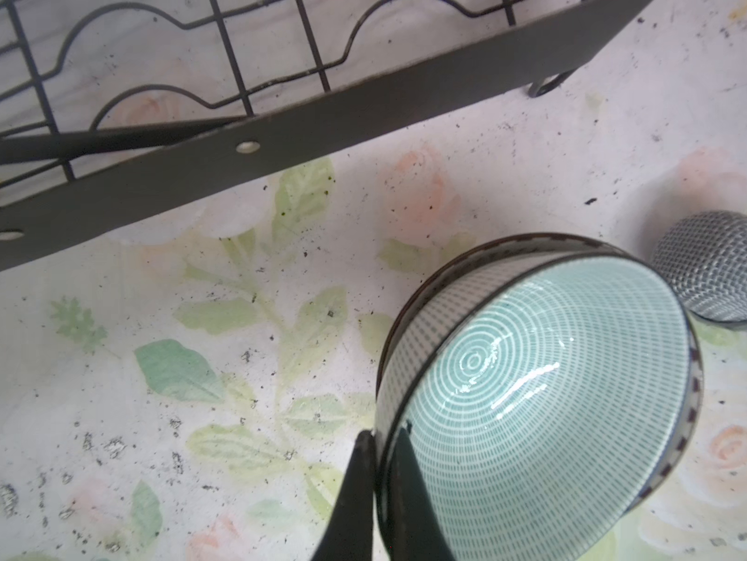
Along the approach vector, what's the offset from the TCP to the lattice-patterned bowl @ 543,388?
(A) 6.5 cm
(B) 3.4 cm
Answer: (B)
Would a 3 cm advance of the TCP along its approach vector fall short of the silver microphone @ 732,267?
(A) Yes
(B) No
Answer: (A)
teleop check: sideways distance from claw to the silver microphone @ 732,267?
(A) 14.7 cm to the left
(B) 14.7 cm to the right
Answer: (B)
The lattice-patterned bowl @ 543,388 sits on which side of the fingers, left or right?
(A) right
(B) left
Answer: (A)
